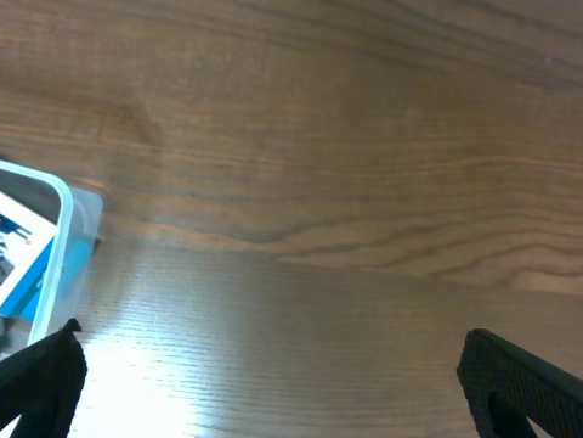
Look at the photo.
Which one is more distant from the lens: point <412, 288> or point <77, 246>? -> It's point <412, 288>.
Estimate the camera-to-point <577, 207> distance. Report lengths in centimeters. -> Point <577, 207> sits about 38.8 centimetres away.
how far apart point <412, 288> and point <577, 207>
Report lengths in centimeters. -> Close to 17.8 centimetres.
